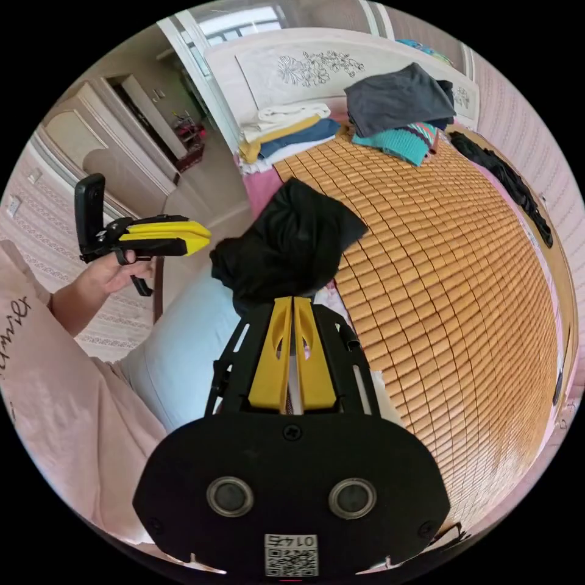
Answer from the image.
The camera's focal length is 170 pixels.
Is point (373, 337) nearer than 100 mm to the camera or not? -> no
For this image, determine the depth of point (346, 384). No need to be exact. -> 63 mm
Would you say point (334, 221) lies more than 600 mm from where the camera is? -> no
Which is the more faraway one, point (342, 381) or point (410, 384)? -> point (410, 384)
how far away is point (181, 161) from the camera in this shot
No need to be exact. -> 1628 mm
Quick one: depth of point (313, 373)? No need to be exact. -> 68 mm
